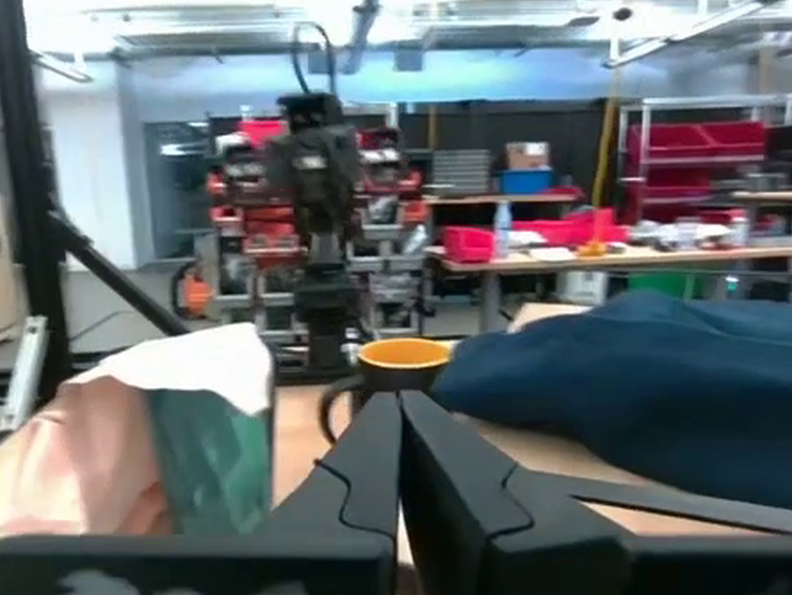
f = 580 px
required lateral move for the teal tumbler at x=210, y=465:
left
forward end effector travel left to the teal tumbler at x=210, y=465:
0.196 metres
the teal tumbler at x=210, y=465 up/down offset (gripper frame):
0.149 metres down
